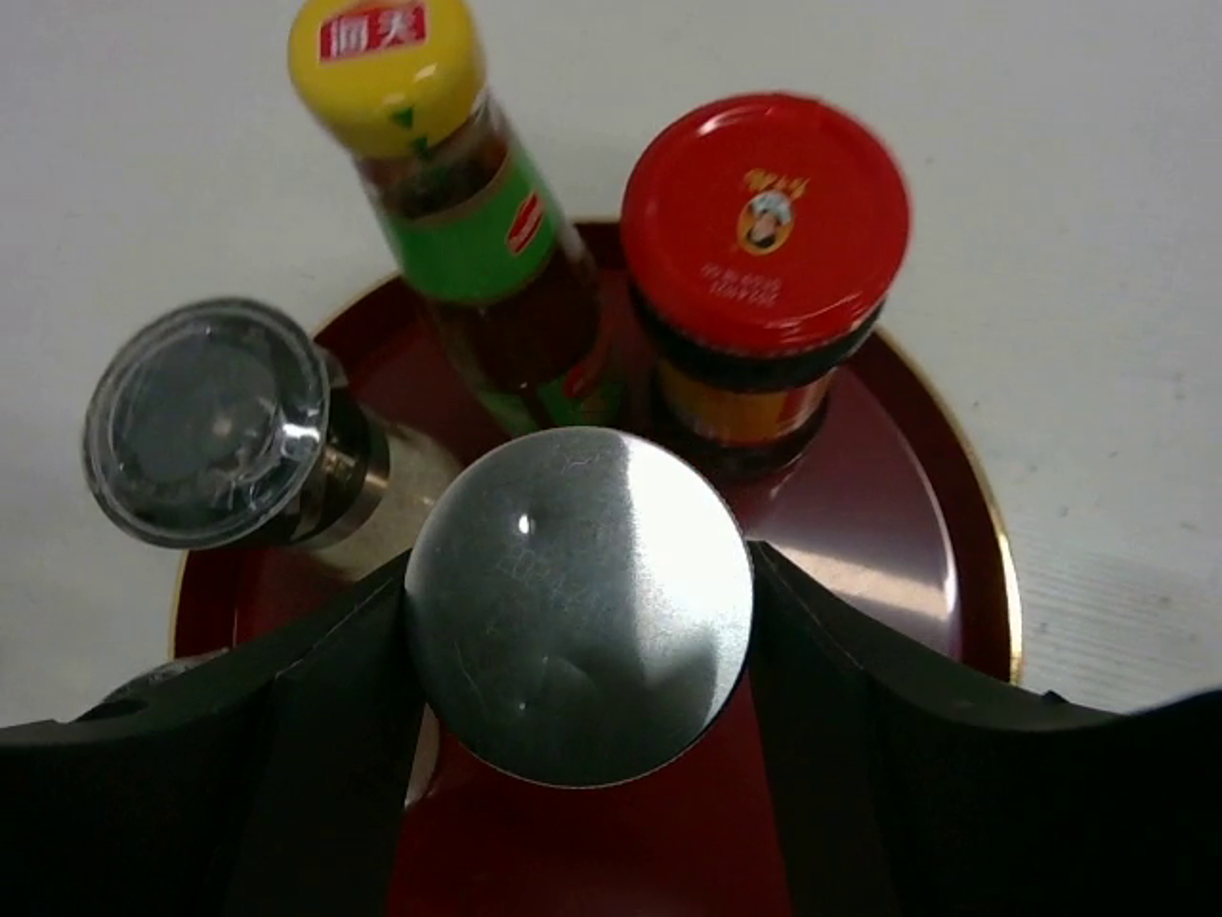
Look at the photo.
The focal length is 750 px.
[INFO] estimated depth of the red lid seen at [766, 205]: 17 centimetres
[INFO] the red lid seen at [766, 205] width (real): 6 centimetres
